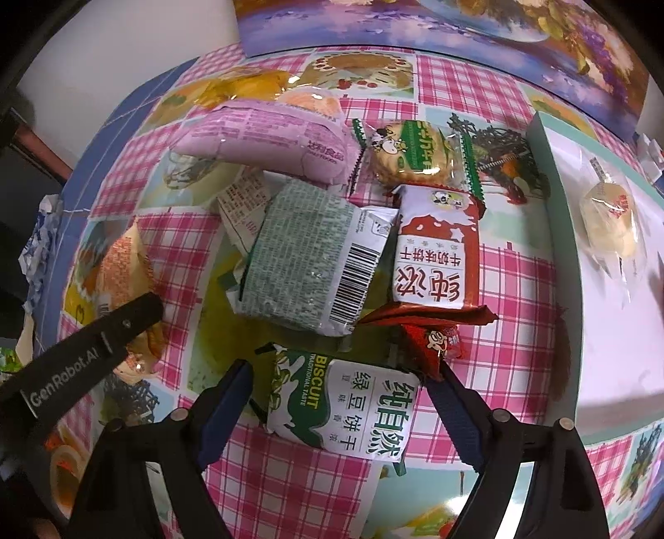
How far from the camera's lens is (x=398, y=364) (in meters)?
0.122

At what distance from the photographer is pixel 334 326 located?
103 mm

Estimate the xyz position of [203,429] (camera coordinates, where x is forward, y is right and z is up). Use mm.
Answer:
(63, -41, -43)

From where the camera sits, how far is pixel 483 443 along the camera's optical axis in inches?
2.27

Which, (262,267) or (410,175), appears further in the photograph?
(410,175)

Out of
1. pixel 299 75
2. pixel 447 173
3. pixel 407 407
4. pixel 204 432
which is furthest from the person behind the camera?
pixel 299 75

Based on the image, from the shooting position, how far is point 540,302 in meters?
0.116

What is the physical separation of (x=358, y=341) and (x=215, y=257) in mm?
103

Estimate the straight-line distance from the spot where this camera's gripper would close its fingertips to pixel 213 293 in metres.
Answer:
0.086

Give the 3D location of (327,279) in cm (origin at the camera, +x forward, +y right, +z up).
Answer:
(10.2, -0.4, 0.5)

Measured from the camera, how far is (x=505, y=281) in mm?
122

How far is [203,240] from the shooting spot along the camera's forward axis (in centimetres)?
15.6

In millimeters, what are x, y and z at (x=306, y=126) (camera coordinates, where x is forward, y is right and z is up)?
(112, -16, 87)

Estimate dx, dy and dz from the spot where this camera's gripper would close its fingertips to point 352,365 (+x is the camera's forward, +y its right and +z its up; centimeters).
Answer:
(-2.5, 0.6, 0.6)

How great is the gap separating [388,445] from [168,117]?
1.311ft

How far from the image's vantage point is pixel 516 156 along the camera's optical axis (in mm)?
140

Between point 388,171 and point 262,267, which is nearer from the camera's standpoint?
point 262,267

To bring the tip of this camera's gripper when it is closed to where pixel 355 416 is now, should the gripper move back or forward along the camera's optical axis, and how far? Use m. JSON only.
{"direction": "back", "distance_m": 0.031}

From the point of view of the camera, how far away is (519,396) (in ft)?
0.349

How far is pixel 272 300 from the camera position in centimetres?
10.1

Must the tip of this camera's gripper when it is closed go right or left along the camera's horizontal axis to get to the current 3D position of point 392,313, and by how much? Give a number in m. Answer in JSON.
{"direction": "right", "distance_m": 0.022}

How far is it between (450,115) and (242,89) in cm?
16.7

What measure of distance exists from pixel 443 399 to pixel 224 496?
14.6cm

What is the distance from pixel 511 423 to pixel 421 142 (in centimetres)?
14.8

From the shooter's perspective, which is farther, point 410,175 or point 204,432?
point 410,175

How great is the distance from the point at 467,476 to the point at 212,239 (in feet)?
0.705

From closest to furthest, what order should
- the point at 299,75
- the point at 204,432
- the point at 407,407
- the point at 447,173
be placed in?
the point at 204,432, the point at 407,407, the point at 447,173, the point at 299,75
